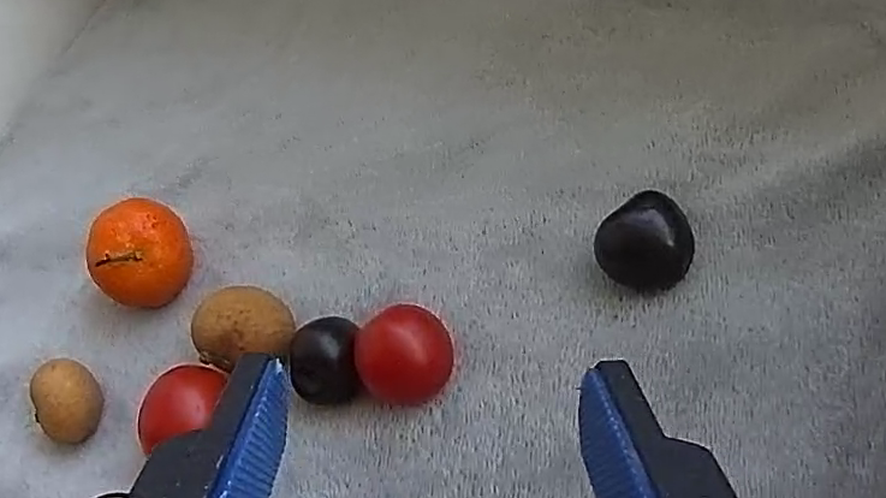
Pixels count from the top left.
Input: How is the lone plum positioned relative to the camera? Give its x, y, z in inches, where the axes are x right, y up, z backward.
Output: (2.1, -0.5, -6.8)
